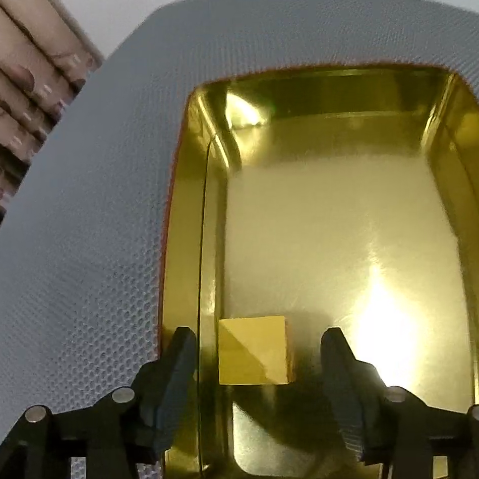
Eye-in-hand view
- Range to the gold cube at (253, 351)?
(A) 12.1 centimetres
(B) 33.4 centimetres
(C) 20.1 centimetres
- A
- Would you say the gold cube at (253, 351) is wider than 6.7 centimetres?
(A) Yes
(B) No
- B
